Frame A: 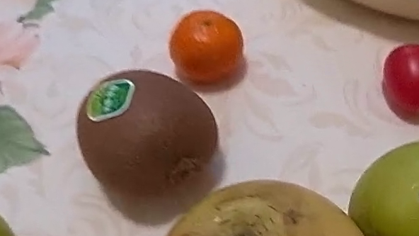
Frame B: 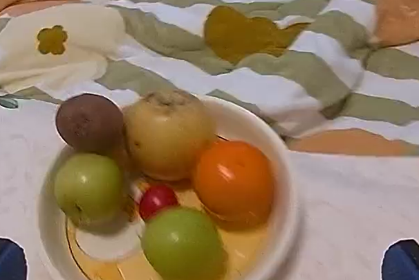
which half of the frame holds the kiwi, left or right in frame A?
Left.
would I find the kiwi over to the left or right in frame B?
Left.
